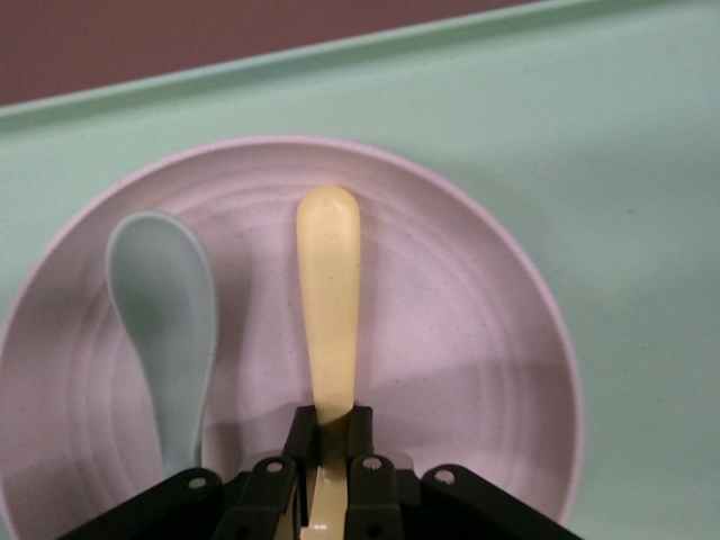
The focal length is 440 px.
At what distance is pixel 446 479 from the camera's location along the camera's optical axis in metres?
0.11

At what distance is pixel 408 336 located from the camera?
0.546 ft

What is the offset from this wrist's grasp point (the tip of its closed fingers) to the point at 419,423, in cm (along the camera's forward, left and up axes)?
(0.5, -3.3, 0.1)

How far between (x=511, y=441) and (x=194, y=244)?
0.450 feet

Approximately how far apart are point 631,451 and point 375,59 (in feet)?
0.60

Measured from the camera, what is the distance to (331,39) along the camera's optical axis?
0.16 meters

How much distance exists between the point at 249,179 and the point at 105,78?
0.07 meters

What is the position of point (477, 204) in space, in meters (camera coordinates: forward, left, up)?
(0.154, -0.041, 0.024)

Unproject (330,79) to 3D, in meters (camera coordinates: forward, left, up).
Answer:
(0.162, 0.012, 0.072)

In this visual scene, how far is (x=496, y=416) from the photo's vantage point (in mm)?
167

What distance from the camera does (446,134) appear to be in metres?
0.16

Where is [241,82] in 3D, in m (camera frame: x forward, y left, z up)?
(0.161, 0.045, 0.070)

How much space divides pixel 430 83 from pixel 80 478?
0.20m

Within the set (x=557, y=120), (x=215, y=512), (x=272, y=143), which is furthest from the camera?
(x=557, y=120)

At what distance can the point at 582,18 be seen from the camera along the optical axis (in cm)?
15.9

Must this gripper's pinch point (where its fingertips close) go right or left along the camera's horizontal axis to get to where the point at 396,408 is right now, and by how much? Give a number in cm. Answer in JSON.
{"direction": "right", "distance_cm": 2.4}

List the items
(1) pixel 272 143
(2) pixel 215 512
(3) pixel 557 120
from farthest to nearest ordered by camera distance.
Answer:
1. (3) pixel 557 120
2. (1) pixel 272 143
3. (2) pixel 215 512

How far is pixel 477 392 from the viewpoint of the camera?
0.548 ft

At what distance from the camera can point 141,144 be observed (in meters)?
0.16

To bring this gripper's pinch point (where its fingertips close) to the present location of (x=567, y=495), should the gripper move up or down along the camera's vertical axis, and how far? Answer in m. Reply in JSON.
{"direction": "down", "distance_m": 0.022}

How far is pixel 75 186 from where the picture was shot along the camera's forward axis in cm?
16.4

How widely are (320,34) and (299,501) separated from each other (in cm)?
16.1

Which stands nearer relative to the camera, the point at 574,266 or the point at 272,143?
the point at 272,143

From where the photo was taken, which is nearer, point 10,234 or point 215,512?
point 215,512

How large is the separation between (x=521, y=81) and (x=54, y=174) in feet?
0.59

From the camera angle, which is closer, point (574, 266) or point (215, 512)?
point (215, 512)

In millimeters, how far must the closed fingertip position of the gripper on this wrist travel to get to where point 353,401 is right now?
13
